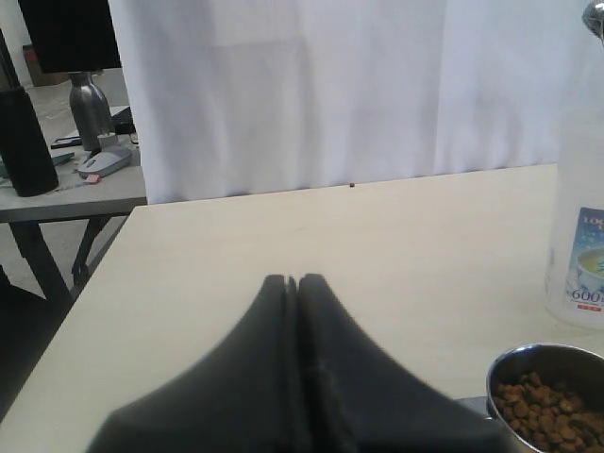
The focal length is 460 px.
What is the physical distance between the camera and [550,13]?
1.980ft

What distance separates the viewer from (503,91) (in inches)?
25.27

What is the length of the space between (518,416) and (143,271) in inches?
16.15

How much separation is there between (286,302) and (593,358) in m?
0.254

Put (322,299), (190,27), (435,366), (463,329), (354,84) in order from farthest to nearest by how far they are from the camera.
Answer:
(354,84) > (190,27) > (463,329) > (435,366) > (322,299)

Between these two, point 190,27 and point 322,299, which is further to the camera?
point 190,27

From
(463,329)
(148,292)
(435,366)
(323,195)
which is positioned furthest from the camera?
(323,195)

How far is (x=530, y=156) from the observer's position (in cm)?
69.0

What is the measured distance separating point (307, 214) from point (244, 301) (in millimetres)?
188

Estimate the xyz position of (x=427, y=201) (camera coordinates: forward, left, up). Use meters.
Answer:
(0.622, -0.170, 0.005)

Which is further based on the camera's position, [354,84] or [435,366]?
[354,84]

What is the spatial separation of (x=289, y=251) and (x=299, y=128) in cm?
19.1

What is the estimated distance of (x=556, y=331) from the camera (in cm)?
39.2

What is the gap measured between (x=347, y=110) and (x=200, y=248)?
27.1cm

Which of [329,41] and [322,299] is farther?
[329,41]

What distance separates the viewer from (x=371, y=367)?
76mm

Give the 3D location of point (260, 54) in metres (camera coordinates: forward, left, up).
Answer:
(0.596, 0.050, 0.193)

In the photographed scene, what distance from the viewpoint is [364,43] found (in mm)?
600

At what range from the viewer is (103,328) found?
0.451 m

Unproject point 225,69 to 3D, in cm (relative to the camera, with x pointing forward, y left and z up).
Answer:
(60.4, 9.7, 17.6)

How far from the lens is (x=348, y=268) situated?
500 millimetres

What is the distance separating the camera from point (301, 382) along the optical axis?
0.090 meters

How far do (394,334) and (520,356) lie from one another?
0.135 metres
